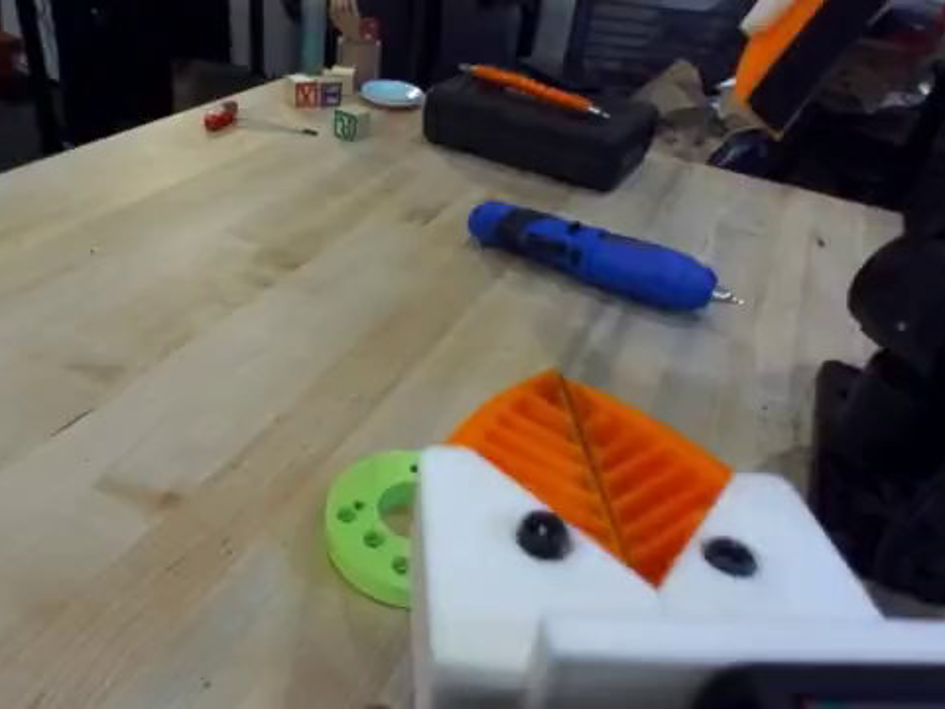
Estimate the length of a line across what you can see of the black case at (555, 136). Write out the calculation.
Real size ≈ 24.7 cm
Opposite edges: (426, 116), (646, 150)
Size in pixels = √((646 - 426)² + (150 - 116)²) = 223 px
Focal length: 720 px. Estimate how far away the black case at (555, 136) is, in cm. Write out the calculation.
Depth = focal length · real size / size in pixels = 720 · 24.7 / 223 = 79.7 cm
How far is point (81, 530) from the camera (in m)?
0.350
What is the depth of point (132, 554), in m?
0.342
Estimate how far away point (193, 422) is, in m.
0.420
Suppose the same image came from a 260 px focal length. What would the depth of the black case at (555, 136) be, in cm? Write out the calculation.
Depth = focal length · real size / size in pixels = 260 · 24.7 / 223 = 28.8 cm
